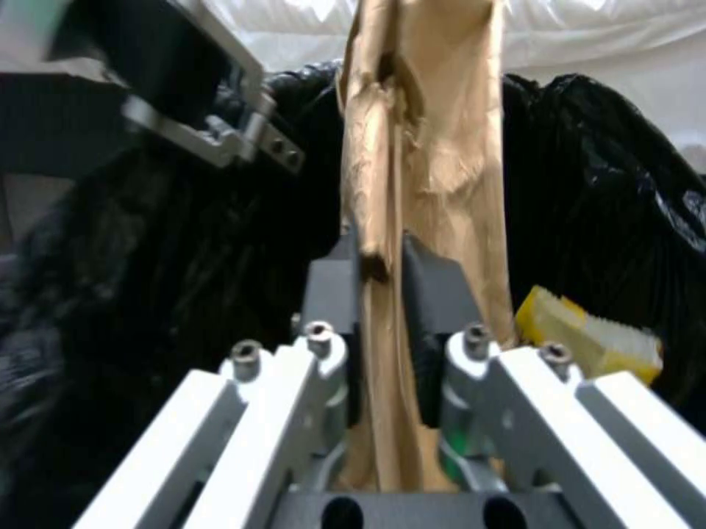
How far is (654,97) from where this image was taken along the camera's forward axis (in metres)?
0.53

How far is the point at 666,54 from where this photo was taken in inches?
20.20

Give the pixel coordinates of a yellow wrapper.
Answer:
(585, 338)

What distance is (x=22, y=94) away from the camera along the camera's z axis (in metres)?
0.52

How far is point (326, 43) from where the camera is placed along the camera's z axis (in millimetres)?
481

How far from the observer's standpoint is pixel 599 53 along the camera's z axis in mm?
503

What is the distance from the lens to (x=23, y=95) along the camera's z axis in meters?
0.52

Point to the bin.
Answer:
(589, 170)

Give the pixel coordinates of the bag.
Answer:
(423, 139)

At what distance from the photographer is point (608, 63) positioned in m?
0.51
